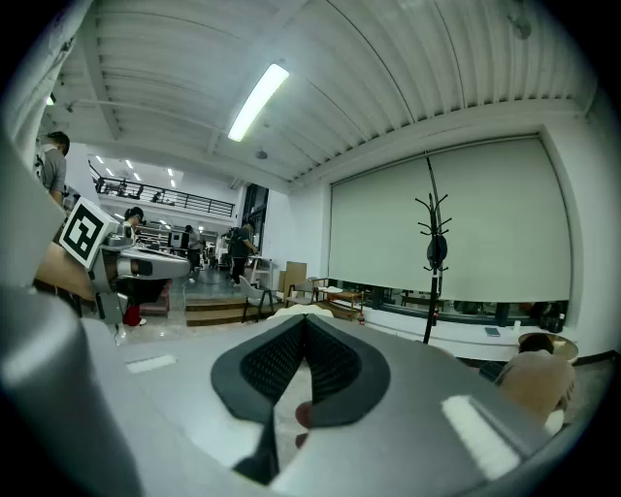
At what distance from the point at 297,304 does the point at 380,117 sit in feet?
9.287

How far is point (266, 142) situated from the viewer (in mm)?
2022

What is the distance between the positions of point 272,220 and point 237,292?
2.010m

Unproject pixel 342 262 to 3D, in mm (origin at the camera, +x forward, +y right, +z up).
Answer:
(2352, 581, -329)

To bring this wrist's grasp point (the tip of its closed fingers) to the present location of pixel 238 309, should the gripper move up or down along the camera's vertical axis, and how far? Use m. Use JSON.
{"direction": "down", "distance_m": 1.067}

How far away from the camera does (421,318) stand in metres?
1.420

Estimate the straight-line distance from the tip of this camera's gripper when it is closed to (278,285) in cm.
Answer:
323.6

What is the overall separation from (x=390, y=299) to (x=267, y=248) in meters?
3.089

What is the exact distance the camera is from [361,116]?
147.1 cm

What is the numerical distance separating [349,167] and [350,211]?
2.389 ft

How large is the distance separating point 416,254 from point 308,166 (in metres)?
2.388

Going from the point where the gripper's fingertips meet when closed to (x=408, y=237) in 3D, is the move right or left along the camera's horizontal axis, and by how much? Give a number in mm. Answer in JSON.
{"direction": "right", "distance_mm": 1296}

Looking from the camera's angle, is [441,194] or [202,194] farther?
[202,194]

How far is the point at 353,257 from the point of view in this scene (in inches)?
86.90

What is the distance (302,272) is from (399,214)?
189.7 centimetres

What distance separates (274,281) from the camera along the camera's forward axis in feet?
10.309

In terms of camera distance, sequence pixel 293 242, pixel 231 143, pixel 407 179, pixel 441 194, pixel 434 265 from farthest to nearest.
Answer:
pixel 293 242
pixel 231 143
pixel 407 179
pixel 441 194
pixel 434 265

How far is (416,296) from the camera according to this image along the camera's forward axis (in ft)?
5.830

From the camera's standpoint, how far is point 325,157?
7.847 ft

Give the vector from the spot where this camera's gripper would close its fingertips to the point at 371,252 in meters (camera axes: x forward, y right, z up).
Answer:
(1.896, 0.933, -0.096)

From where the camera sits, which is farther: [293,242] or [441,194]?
[293,242]

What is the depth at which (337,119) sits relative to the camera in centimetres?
156.9

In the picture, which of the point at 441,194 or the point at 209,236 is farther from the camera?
the point at 209,236

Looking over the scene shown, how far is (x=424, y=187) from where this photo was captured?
1.511 meters

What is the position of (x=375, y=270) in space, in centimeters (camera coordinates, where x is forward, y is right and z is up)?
(192.3, 95.6, -39.0)

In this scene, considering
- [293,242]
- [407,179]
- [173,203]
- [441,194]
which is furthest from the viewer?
[173,203]

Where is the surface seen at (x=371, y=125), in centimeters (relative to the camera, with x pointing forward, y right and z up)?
(159.4, 87.9, 158.6)
